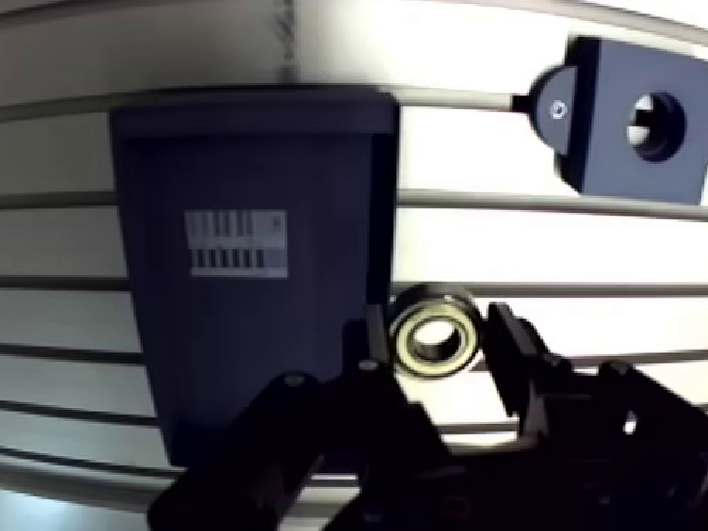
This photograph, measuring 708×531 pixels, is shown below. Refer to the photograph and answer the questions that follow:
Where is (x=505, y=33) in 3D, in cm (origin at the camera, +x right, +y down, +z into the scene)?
(7.1, -10.8, 22.9)

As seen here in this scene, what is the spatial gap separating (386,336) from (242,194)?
130mm

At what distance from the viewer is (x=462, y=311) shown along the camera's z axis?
17.3 centimetres

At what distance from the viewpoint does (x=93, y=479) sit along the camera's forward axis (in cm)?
35.0

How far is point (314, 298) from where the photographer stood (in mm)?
278

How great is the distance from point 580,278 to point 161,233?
0.225 m

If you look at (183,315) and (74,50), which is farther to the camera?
(183,315)

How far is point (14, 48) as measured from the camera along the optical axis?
0.221 m

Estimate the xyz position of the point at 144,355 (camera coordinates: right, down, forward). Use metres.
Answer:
(-0.108, 0.046, 0.263)

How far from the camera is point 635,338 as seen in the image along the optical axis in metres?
0.303

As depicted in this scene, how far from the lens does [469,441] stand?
335mm

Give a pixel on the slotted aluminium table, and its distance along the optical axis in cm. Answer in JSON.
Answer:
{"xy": [567, 254], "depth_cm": 27.8}

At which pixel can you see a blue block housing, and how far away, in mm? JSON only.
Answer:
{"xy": [599, 147], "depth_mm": 227}

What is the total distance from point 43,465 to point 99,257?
7.87 inches

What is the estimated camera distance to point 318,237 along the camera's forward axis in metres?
0.264

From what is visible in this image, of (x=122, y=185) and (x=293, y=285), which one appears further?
(x=293, y=285)

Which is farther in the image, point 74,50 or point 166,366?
point 166,366

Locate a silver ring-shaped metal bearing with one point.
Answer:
(435, 345)

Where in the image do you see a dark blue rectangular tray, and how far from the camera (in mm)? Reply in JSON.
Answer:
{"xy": [242, 353], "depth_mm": 292}

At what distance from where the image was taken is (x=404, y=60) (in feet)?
0.769

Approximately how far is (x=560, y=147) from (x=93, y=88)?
228mm
